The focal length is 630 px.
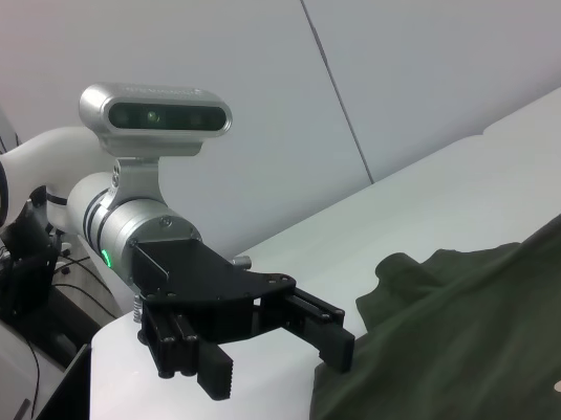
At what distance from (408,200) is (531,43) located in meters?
0.319

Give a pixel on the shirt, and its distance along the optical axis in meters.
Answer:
(475,362), 0.463 meters

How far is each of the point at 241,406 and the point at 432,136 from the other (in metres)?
0.530

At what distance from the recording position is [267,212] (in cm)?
89.9

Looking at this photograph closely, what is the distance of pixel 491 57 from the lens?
0.908 meters

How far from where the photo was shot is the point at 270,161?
2.886 feet

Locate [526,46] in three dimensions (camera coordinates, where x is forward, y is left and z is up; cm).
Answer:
(91.6, -34.8, 23.2)

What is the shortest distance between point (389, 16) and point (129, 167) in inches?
21.28

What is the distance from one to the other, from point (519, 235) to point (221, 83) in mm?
422

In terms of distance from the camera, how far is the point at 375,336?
54.5 centimetres

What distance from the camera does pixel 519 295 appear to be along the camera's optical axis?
1.673 ft

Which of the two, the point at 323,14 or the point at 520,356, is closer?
the point at 520,356

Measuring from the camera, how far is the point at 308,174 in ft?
2.945

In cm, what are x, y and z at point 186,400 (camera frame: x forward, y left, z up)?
(59.5, 8.8, -17.9)

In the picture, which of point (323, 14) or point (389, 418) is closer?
point (389, 418)

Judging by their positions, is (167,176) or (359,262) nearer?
(359,262)

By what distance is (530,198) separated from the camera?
0.667 metres

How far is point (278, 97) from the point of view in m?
0.856
